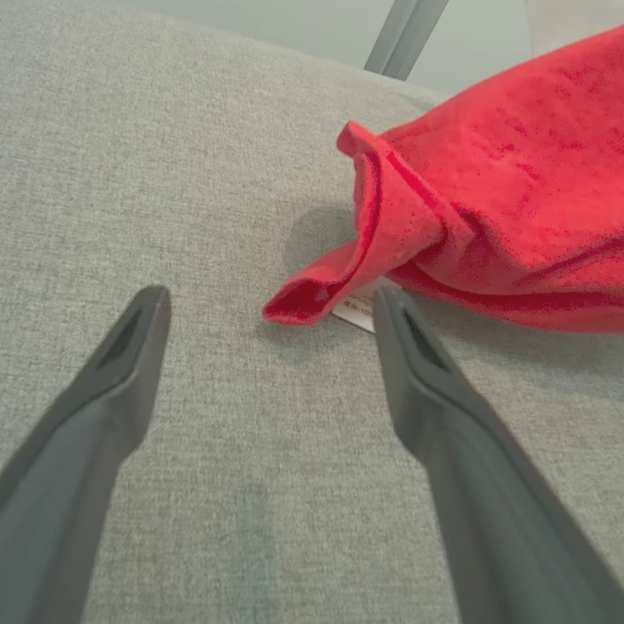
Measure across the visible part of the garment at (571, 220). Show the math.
Actual span ≈ 10.6 cm
Edge pixels: (507, 70), (618, 330)
Span in pixels = √((618 − 507)² + (330 − 70)²) = 283 px
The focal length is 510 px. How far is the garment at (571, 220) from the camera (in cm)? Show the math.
Distance = focal length × actual span / span in pixels = 510 × 10.6 / 283 = 19.1 cm
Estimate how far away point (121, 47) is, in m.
0.297
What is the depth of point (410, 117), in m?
0.347
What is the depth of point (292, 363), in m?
0.178
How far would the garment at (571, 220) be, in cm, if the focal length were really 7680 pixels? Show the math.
Distance = focal length × actual span / span in pixels = 7680 × 10.6 / 283 = 287.7 cm
